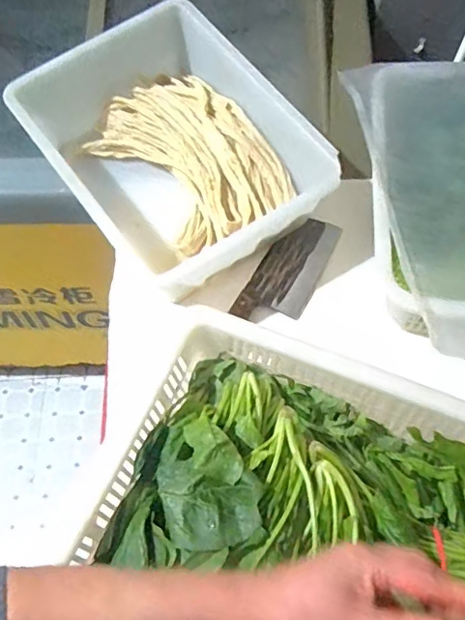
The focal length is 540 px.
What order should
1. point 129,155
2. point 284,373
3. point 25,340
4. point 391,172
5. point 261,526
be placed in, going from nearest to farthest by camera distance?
point 261,526 < point 284,373 < point 391,172 < point 129,155 < point 25,340

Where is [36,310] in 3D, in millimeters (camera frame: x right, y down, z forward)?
(-438, 2, 1213)

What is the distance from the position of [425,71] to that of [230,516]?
0.708m

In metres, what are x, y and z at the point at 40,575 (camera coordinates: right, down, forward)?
(-0.123, 0.171, 0.342)

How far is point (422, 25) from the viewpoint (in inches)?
41.16

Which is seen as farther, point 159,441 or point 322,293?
point 322,293

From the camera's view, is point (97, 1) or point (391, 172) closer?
point (391, 172)

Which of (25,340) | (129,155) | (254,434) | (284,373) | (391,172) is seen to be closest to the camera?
(254,434)

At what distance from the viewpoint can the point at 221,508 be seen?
50.7 cm

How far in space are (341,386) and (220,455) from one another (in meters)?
0.164

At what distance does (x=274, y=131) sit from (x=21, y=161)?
1.504ft

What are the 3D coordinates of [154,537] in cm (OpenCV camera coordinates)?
(-7.5, 21.7, 51.1)

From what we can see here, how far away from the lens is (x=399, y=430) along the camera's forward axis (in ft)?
2.027

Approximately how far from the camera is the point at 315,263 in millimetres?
802

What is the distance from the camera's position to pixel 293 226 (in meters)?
0.817

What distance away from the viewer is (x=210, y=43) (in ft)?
2.741

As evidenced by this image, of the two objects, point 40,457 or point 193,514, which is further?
point 40,457

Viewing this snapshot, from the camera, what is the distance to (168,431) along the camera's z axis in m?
0.572

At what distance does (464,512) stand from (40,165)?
855mm

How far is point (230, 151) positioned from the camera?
0.828 m

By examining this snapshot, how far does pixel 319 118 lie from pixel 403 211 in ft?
0.934

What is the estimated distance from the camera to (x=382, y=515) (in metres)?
0.512

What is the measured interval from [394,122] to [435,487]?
0.500m
